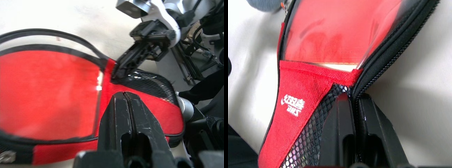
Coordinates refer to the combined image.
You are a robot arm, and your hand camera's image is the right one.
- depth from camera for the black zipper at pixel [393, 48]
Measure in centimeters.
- approx. 7.1 centimeters
